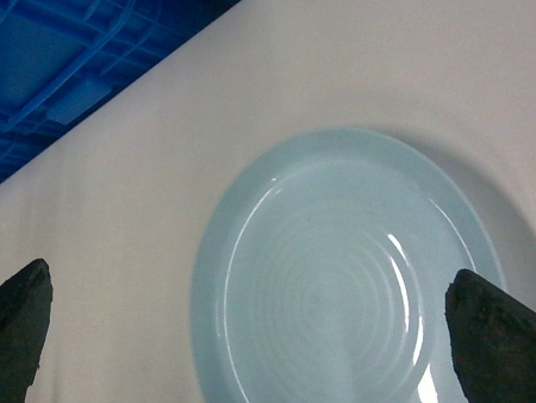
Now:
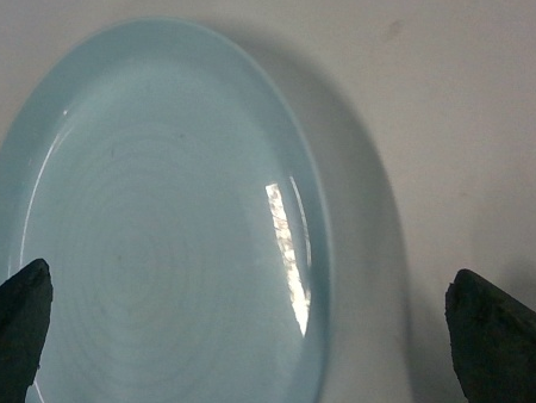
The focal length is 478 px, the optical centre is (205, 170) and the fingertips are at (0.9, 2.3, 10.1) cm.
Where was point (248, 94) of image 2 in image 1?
[429, 189]
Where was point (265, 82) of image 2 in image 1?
[444, 182]
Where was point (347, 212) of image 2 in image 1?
[514, 284]
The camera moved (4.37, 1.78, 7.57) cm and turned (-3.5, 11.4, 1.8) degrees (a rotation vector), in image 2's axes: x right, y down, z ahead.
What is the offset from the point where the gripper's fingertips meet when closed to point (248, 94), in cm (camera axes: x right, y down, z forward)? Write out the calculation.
Match in image 1: (429, 189)
Lens distortion: small
Corrected for the turn = (429, 189) rotated by (3.5, -11.4, -1.8) degrees = (322, 154)
Parallax in x = 322 − 248 = 74 px
Pixels from centre = 322 − 205 = 117 px
Depth = (focal length × move right − pixels from centre × move ahead) / parallax = (478 × 4.37 − 117 × 7.57) / 74 = (2088.86 − 885.69) / 74 = 1203.17 / 74 = 16.3 cm
Right of the camera = (x − centre x) × depth / focal length = (248 − 205) × 16.3 / 478 = 1.5 cm
Down from the camera = (y − centre y) × depth / focal length = (94 − 170) × 16.3 / 478 = -2.6 cm
From the fingertips = (right, down, depth) − fingertips = (1.5, -2.6, 16.3) − (0.9, 2.3, 10.1) = (0.6, -4.9, 6.2) cm
Between the fingers? no
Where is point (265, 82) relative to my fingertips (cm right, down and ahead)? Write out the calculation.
Match in image 1: (444, 182)
Lens distortion: small
Corrected for the turn = (444, 182) rotated by (3.5, -11.4, -1.8) degrees = (334, 147)
Parallax in x = 334 − 265 = 69 px
Pixels from centre = 334 − 205 = 129 px
Depth = (focal length × move right − pixels from centre × move ahead) / parallax = (478 × 4.37 − 129 × 7.57) / 69 = (2088.86 − 976.53) / 69 = 1112.33 / 69 = 16.1 cm
Right of the camera = (x − centre x) × depth / focal length = (265 − 205) × 16.1 / 478 = 2.0 cm
Down from the camera = (y − centre y) × depth / focal length = (82 − 170) × 16.1 / 478 = -3.0 cm
From the fingertips = (right, down, depth) − fingertips = (2.0, -3.0, 16.1) − (0.9, 2.3, 10.1) = (1.1, -5.3, 6.0) cm
Between the fingers? no
